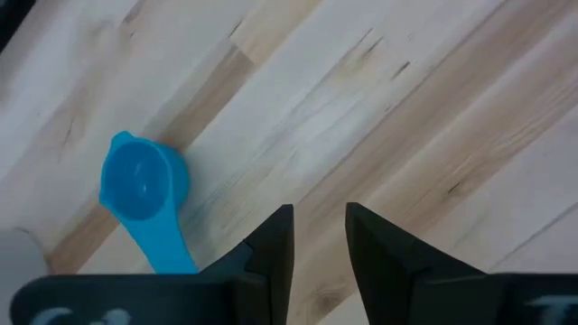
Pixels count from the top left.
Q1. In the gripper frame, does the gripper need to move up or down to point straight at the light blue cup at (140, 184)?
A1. Down.

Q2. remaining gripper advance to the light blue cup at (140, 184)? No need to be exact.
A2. Approx. 14 cm.

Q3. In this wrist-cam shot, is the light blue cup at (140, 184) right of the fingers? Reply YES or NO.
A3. NO

